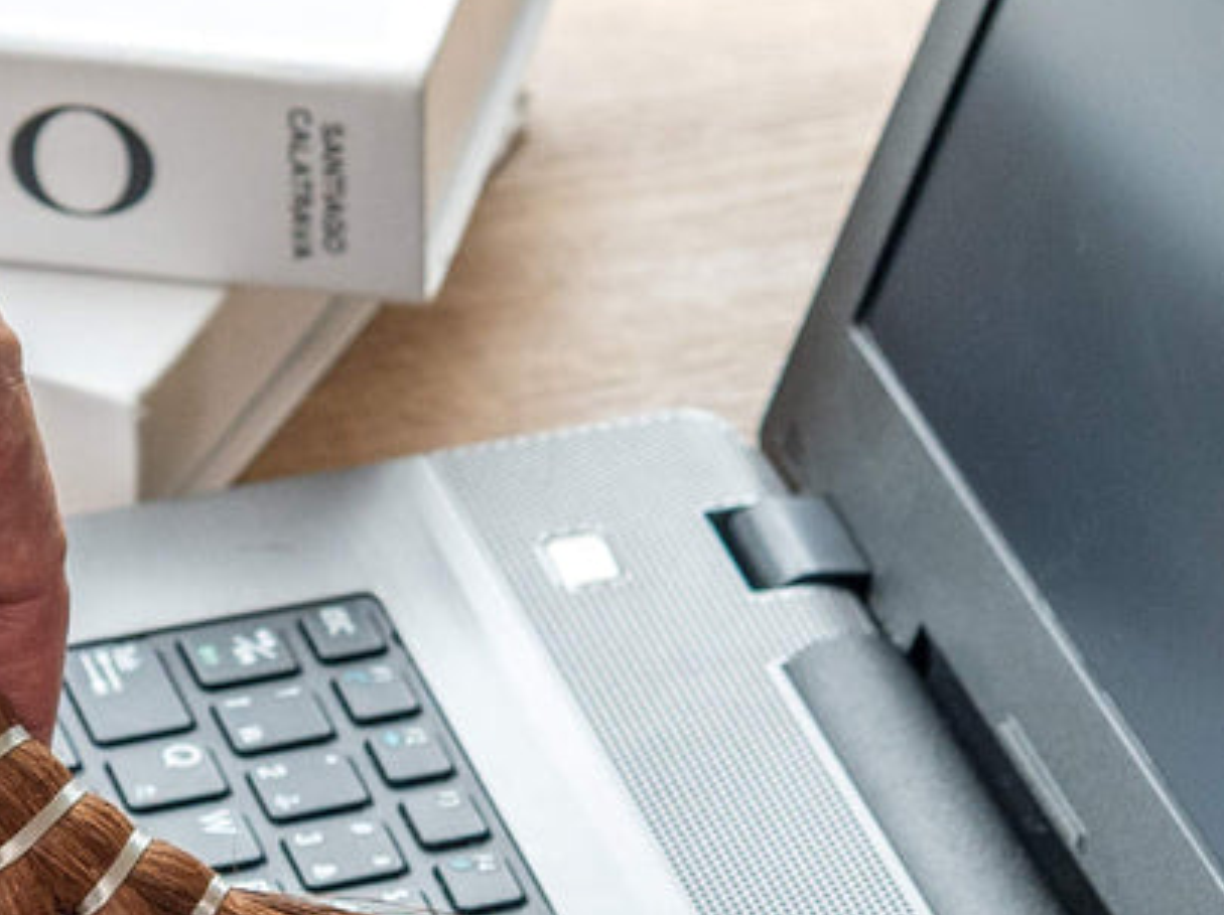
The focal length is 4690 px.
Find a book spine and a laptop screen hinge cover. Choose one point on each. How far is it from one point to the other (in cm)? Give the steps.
Book spine: pixel (74, 146), depth: about 78.2 cm
Laptop screen hinge cover: pixel (790, 542), depth: about 77.9 cm
Offset across the image: about 13.6 cm
Depth offset = 78.2 - 77.9 = 0.3 cm
Total distance = sqrt(offset across the image^2 + depth offset^2) = sqrt(13.6^2 + 0.3^2) = 13.6 cm
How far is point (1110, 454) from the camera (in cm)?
70.7
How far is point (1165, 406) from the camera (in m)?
0.693
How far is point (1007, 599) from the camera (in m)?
0.732
